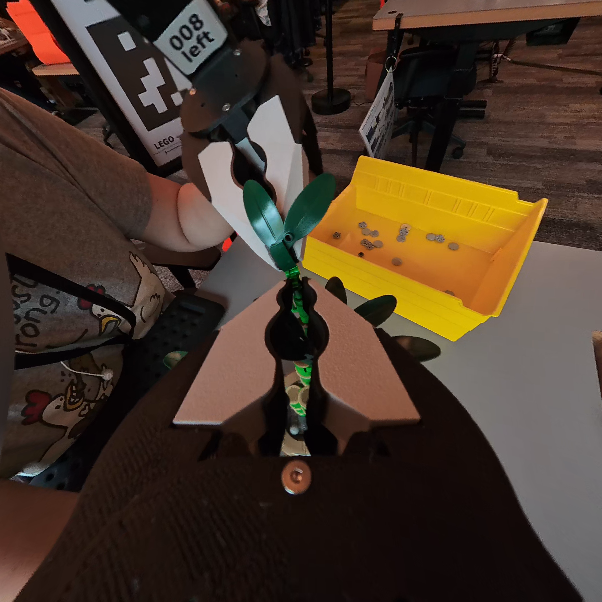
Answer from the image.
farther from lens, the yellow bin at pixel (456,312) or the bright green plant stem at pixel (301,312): the yellow bin
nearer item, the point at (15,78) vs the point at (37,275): the point at (37,275)
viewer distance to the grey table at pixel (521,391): 30.7 cm
